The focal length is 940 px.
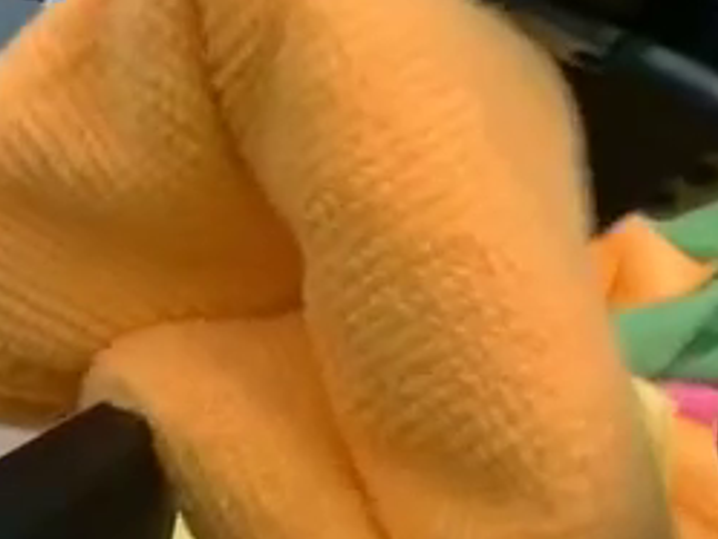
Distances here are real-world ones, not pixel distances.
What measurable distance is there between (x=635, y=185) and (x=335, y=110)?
8.8cm

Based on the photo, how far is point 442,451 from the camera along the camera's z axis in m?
0.085

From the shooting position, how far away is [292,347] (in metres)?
0.100

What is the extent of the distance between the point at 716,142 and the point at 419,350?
87 millimetres

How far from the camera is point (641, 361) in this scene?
0.429m

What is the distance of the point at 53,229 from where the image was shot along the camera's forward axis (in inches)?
4.01

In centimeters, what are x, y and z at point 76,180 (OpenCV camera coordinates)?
(-2.9, -0.9, 9.8)

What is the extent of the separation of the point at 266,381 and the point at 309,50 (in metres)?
0.033

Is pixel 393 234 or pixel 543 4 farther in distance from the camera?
pixel 543 4

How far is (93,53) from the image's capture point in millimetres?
96

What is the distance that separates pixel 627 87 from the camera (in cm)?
15.0

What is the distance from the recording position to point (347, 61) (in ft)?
0.286

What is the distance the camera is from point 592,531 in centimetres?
8.2

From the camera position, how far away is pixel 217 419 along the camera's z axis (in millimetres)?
93

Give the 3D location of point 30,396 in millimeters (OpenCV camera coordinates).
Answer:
(-38, 15, 110)

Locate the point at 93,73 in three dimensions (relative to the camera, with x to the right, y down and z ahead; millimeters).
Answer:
(-27, -20, 97)

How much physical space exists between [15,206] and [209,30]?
3.0 centimetres

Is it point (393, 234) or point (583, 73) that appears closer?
point (393, 234)
